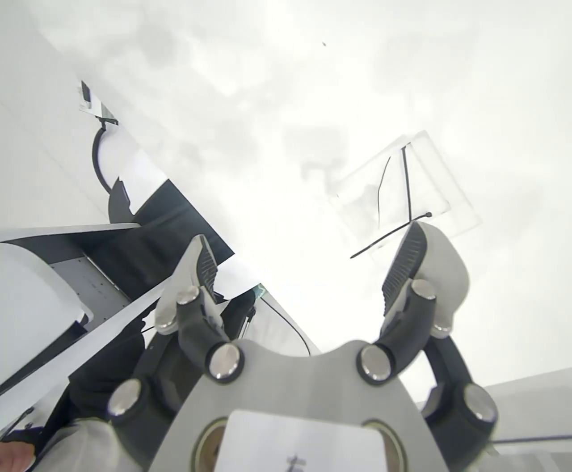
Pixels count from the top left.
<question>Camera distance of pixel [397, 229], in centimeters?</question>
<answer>Approx. 22.0 centimeters</answer>
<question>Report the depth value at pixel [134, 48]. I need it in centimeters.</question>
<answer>Approx. 21.0 centimeters</answer>
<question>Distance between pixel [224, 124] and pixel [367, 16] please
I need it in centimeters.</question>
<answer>Approx. 16.4 centimeters</answer>
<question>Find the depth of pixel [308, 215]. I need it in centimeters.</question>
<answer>Approx. 23.6 centimeters</answer>
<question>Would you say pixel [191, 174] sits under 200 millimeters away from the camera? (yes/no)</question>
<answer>No</answer>
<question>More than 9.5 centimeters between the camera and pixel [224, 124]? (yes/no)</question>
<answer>Yes</answer>
